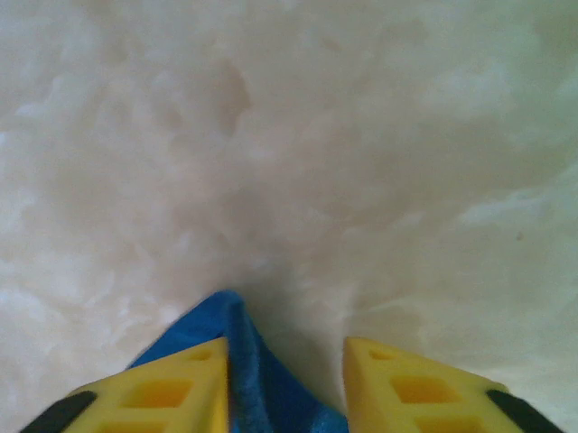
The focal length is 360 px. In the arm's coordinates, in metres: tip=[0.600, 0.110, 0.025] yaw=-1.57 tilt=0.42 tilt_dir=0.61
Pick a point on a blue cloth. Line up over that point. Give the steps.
Blue cloth: at (272, 401)
Going straight down, the gripper lands at: (298, 341)
Gap right in the picture ≈ -0.004 m
Gap up in the picture ≈ -0.011 m
Picture right, in the arm's axes = (cos(yaw), sin(yaw)) = (cos(-1.57), sin(-1.57)) = (0.001, -1.000)
Picture up, in the arm's axes = (-sin(yaw), cos(yaw)) = (1.000, 0.001)
Move = gap right · picture right + gap up · picture up = -0.004 · (0.001, -1.000) + (-0.011) · (1.000, 0.001) = (-0.011, 0.004) m
New position = tip + move = (0.600, 0.110) + (-0.011, 0.004) = (0.589, 0.114) m
Length of the move = √((-0.011)² + 0.004²) = 0.012 m
Lined up already (within 0.02 m)? 0.012 < 0.02, so yes
